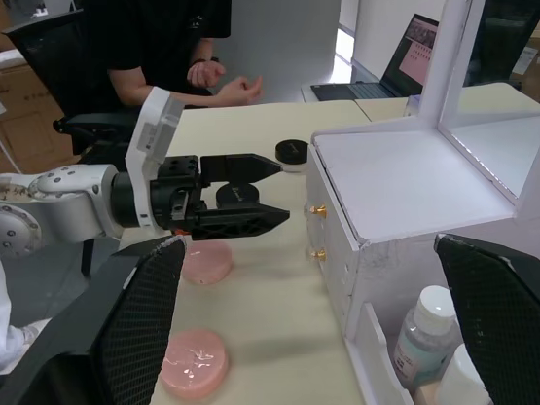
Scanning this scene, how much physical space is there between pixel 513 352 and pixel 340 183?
0.788 ft

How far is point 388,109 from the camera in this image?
28.83 inches

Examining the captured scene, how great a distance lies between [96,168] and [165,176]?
0.196 feet

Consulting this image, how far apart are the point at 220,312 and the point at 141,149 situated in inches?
6.54

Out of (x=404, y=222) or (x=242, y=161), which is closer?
(x=404, y=222)

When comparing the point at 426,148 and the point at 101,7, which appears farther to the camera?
the point at 101,7

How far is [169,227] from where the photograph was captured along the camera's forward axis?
305 millimetres

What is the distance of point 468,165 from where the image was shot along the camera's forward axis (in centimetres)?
32.0

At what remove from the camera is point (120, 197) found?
311 millimetres

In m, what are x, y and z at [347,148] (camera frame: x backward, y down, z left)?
(-0.352, -0.050, -0.072)

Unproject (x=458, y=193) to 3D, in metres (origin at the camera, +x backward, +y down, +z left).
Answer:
(-0.288, -0.007, -0.145)

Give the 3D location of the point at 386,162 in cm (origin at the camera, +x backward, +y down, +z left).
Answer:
(-33.1, -3.5, -10.2)

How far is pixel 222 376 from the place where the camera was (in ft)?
0.99

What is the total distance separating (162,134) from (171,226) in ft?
0.23

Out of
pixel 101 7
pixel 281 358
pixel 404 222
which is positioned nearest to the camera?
pixel 404 222

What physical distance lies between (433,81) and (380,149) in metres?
0.08

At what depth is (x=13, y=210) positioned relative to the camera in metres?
0.29

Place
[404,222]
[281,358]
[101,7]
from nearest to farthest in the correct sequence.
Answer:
1. [404,222]
2. [281,358]
3. [101,7]

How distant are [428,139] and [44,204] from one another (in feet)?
1.10

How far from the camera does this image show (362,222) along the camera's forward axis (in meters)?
0.27

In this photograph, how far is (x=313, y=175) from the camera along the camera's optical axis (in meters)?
0.36

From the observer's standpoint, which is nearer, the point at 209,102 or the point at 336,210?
the point at 336,210

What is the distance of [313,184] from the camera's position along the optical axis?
1.200 ft
